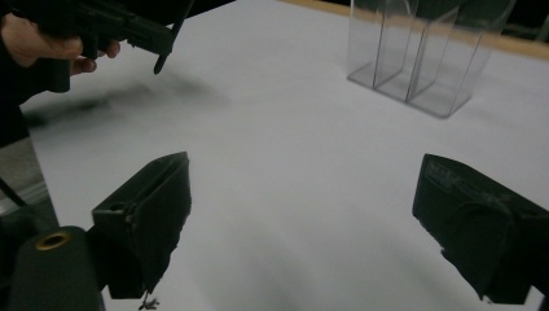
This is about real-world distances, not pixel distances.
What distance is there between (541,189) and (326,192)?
0.16 metres

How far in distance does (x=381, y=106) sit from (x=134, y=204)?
0.937 ft

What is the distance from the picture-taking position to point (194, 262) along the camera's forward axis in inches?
7.76

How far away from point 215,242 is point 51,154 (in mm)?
232

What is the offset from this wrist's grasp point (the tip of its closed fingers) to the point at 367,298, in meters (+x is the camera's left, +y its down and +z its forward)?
(-0.047, 0.080, 0.056)

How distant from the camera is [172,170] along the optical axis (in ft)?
0.27

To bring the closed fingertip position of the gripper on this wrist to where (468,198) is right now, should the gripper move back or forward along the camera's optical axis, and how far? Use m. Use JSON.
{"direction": "back", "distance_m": 0.041}

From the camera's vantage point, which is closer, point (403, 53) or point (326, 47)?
point (403, 53)

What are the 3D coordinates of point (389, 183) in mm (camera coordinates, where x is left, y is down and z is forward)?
(-93, 23, 227)

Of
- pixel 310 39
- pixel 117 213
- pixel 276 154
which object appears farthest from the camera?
pixel 310 39

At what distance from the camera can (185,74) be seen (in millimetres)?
402

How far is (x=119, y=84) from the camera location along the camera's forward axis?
403 millimetres

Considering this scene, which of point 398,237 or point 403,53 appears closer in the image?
point 398,237

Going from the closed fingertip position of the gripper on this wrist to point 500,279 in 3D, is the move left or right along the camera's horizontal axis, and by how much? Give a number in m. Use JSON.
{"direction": "right", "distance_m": 0.044}

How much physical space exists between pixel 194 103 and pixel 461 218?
0.32 m

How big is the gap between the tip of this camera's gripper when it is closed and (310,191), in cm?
12.2

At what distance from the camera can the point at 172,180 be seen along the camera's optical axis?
3.18 inches

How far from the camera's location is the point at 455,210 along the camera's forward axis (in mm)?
76

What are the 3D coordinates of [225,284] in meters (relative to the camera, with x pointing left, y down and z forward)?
(0.031, 0.085, 0.184)

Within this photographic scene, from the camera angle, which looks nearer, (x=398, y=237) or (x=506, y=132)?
(x=398, y=237)

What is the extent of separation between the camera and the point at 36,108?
38.3cm

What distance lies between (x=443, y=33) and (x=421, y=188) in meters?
0.21

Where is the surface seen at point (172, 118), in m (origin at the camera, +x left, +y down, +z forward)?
(0.118, -0.043, 0.328)

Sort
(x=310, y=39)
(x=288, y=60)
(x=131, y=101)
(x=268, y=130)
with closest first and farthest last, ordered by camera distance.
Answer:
(x=268, y=130)
(x=131, y=101)
(x=288, y=60)
(x=310, y=39)

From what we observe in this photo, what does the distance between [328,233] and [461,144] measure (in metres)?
0.15

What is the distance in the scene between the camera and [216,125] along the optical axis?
0.31 metres

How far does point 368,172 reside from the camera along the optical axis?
23.7cm
